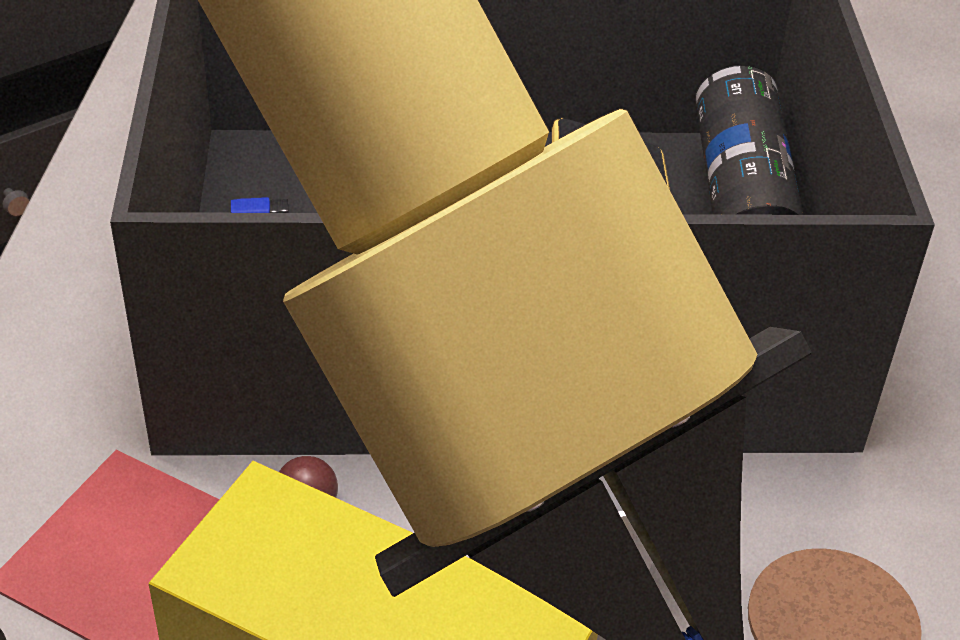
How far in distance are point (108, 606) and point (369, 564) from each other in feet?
0.541

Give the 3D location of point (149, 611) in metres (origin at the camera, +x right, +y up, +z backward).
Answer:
(-0.167, -0.147, -0.774)

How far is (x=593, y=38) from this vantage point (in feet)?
3.339

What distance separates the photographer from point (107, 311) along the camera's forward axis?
3.057 ft

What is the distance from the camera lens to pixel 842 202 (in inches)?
34.88

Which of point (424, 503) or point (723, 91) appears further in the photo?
point (723, 91)

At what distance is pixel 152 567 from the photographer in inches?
31.24

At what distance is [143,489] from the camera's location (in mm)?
830

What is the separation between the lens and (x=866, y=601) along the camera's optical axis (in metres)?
0.792

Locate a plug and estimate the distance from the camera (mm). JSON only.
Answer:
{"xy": [259, 205], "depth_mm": 990}

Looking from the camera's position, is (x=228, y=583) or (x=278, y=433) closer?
(x=228, y=583)

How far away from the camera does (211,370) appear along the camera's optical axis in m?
0.806

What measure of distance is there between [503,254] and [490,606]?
0.405 m

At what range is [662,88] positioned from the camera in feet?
3.438

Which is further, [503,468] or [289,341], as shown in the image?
[289,341]

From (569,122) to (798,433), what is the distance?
253mm

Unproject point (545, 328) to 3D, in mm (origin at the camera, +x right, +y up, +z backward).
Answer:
(13, -2, -299)

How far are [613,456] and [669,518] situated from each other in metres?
0.030
